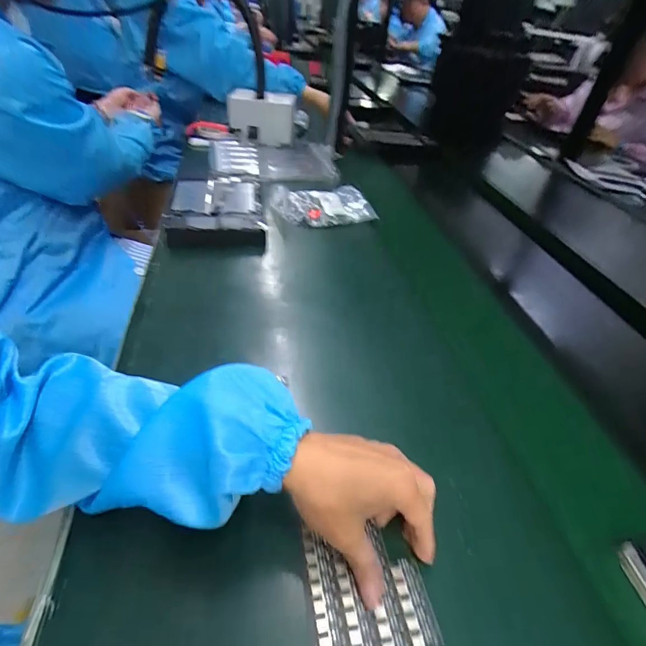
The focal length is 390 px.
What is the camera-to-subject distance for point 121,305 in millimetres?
701

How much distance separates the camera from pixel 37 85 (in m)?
0.515

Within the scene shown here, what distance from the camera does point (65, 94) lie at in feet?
1.815

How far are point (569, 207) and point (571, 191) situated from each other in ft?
0.149

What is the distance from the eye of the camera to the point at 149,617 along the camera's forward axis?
0.895 ft

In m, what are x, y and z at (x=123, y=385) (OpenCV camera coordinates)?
(-0.144, 0.045, 0.279)

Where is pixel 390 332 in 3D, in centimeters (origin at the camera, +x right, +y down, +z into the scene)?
(11.3, 1.5, 64.6)

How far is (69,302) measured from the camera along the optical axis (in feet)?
2.200

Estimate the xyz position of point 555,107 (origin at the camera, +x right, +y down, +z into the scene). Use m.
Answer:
(1.120, -1.036, 1.858)

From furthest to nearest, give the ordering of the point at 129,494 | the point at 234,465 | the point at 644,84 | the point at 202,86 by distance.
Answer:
the point at 644,84, the point at 202,86, the point at 129,494, the point at 234,465

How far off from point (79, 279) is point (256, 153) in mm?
501

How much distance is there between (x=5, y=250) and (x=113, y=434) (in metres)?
0.553

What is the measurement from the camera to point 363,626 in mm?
256

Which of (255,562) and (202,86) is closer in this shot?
(255,562)

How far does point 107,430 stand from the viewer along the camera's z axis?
0.852 ft

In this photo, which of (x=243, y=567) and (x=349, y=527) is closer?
(x=349, y=527)

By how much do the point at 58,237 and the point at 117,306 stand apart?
0.151 meters

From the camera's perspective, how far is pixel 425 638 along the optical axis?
25.5 cm

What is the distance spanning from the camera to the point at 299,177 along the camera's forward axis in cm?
84.7

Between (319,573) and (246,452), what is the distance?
0.116m

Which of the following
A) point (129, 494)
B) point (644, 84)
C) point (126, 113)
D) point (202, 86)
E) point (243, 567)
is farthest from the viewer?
point (644, 84)

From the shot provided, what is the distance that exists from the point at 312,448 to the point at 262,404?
0.160ft

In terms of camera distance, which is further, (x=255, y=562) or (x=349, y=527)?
(x=255, y=562)
